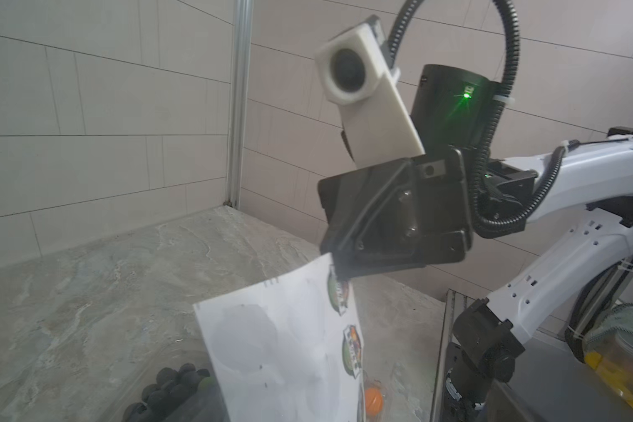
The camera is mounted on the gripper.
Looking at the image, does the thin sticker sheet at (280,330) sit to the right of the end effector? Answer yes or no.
No.
